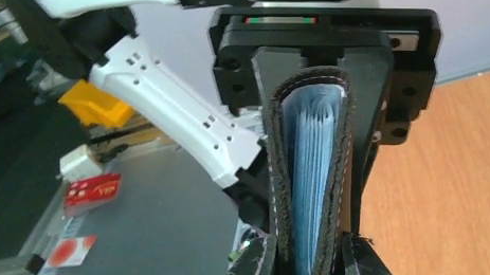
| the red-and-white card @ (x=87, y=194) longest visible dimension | 0.110 metres |
